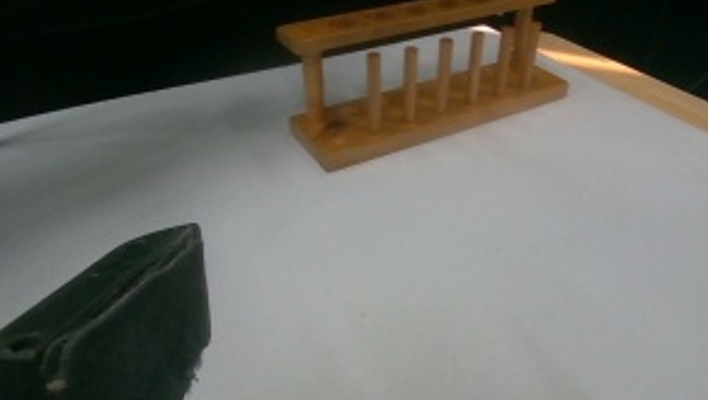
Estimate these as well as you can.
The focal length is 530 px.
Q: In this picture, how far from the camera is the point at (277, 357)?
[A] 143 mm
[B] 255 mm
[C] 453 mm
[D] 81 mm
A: [B] 255 mm
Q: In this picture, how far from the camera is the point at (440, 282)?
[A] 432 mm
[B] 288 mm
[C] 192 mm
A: [B] 288 mm
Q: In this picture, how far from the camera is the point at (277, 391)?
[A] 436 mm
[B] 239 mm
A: [B] 239 mm
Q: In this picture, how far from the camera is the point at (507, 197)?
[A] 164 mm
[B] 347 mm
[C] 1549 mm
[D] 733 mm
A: [B] 347 mm
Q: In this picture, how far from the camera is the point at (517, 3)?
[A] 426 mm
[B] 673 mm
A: [A] 426 mm
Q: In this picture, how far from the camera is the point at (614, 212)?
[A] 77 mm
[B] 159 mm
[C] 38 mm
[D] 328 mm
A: [D] 328 mm
